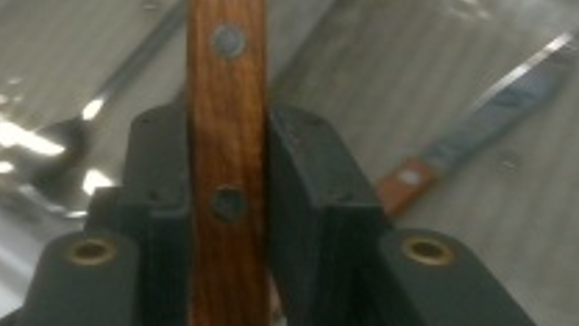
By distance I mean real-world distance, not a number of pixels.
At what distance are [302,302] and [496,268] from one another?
18.9 cm

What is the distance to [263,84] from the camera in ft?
0.281

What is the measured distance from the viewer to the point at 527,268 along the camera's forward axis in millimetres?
250

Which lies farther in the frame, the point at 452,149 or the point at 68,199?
the point at 452,149

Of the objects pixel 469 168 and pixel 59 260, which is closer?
pixel 59 260

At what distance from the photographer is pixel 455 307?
2.51 inches

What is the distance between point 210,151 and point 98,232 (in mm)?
23

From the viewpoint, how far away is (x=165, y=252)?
0.068 m

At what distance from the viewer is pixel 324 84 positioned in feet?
0.928

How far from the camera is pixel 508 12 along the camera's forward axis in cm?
30.7

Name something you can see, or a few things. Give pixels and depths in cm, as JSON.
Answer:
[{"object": "wooden-handled knife", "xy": [471, 123], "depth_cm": 27.7}, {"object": "fork", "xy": [224, 196], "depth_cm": 8.6}]

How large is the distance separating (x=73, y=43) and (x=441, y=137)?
17.8cm

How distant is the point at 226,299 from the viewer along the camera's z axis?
0.085 meters

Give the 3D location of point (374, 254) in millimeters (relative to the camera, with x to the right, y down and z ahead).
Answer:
(9, 10, 73)

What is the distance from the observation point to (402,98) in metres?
0.281

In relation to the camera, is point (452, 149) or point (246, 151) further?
point (452, 149)

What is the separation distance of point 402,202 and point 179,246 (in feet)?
0.608

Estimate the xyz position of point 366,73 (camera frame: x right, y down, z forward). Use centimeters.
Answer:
(3.4, -4.1, 28.7)
